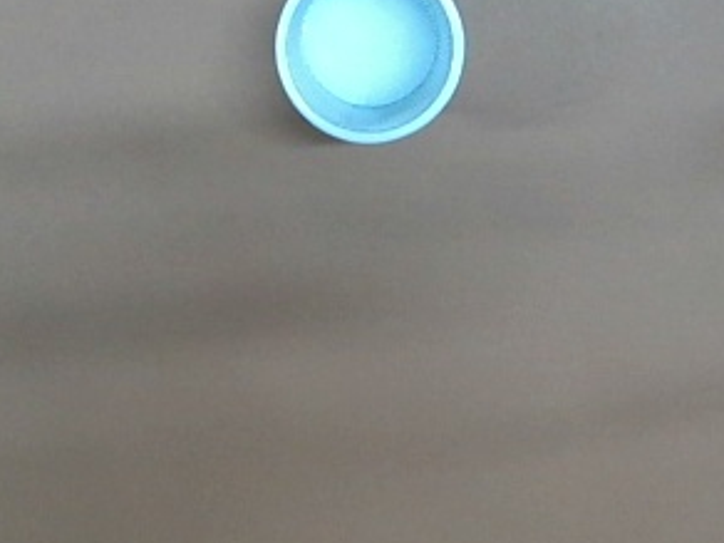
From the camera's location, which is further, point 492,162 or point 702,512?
point 702,512

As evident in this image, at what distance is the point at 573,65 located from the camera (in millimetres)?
543

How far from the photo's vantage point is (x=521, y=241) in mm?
575

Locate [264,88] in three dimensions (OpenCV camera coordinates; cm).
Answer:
(-5.6, -10.6, 55.4)

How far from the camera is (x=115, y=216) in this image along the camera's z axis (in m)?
0.580

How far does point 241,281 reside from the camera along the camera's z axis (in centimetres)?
58.9

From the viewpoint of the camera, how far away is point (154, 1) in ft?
1.777

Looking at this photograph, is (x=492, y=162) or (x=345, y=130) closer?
(x=345, y=130)

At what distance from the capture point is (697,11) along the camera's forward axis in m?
0.531

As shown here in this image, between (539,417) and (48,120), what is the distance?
35.0cm

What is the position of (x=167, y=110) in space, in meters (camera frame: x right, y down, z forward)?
(-0.113, -0.094, 0.560)

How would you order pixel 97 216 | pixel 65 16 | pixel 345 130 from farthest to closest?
pixel 97 216
pixel 65 16
pixel 345 130

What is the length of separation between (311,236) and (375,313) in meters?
0.062

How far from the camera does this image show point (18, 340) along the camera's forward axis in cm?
60.7

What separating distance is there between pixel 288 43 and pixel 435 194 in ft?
0.453

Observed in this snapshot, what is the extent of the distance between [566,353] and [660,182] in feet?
0.391

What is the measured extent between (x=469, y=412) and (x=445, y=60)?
23.9cm

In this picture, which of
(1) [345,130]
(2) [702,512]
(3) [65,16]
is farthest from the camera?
(2) [702,512]

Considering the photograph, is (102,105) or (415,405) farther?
(415,405)

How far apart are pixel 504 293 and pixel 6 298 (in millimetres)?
308

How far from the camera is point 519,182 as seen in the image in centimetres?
56.4

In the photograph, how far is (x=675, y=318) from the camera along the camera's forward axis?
0.585 metres

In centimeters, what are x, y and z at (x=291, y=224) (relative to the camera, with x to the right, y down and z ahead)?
(-4.2, -2.9, 57.8)
